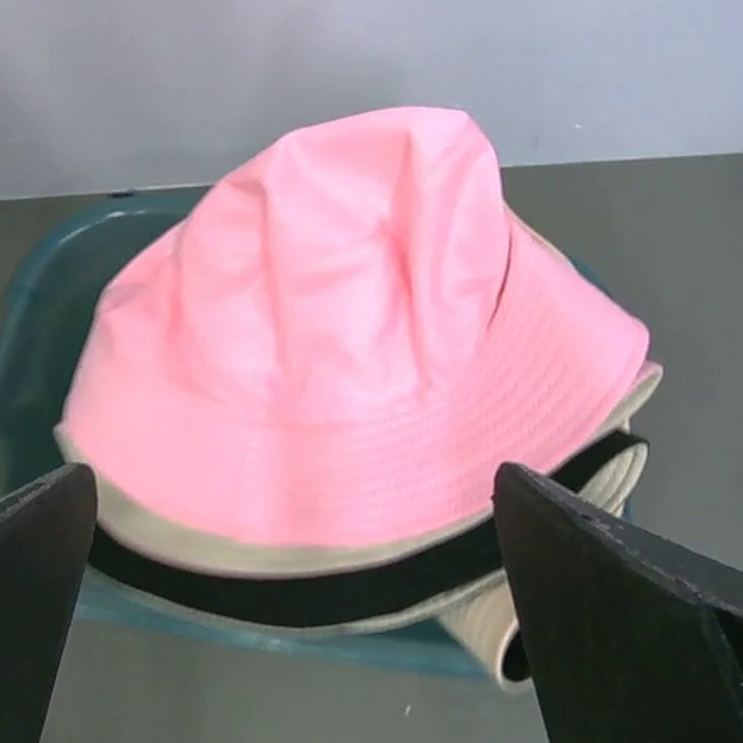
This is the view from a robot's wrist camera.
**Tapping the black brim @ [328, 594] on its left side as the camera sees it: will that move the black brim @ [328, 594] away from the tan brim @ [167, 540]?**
yes

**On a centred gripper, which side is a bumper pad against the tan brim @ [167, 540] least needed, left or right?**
right

